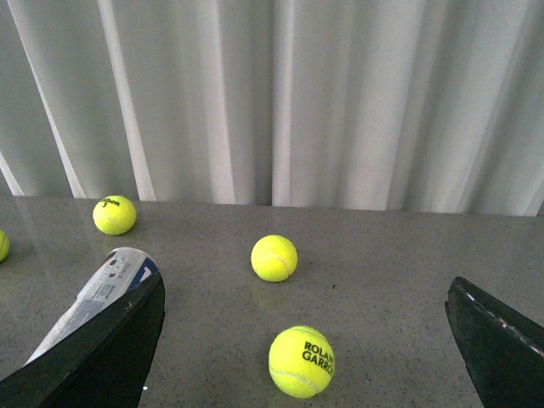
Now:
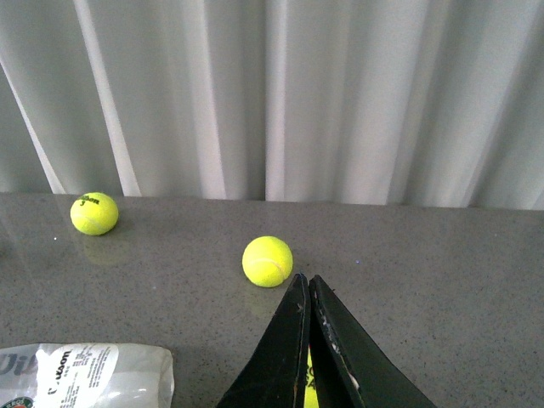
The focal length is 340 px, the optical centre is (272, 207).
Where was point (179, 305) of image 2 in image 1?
[193, 297]
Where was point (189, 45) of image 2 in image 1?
[205, 62]
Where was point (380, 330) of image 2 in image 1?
[377, 320]
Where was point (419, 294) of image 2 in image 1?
[414, 290]
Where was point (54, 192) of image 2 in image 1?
[76, 197]
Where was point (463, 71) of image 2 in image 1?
[455, 86]
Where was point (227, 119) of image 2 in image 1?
[237, 129]
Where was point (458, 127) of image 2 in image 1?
[452, 137]
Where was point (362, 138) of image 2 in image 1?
[362, 148]
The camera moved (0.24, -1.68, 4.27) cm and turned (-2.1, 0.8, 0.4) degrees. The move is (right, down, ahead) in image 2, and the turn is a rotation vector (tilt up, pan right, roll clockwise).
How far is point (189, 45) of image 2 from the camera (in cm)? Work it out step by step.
In image 1: (205, 62)
Lens distortion: small
Corrected for the turn = (205, 62) rotated by (2.1, -0.8, -0.4) degrees = (198, 47)
Disparity in x = 198 − 189 = 9 px, too small to triangulate
Depth ≈ 51.3 cm
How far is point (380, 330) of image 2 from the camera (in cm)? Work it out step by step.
In image 1: (377, 320)
Lens distortion: small
Corrected for the turn = (377, 320) rotated by (2.1, -0.8, -0.4) degrees = (371, 305)
Disparity in y = 305 − 330 = -25 px
Pixels from centre = 305 − 207 = 98 px
Depth = (focal length × move down − pixels from centre × move ahead) ÷ disparity = (340 × (-1.68) − 98 × 4.27) ÷ (-25) = (-571.2 − 418.46) ÷ (-25) = -989.66 ÷ (-25) = 39.6 cm
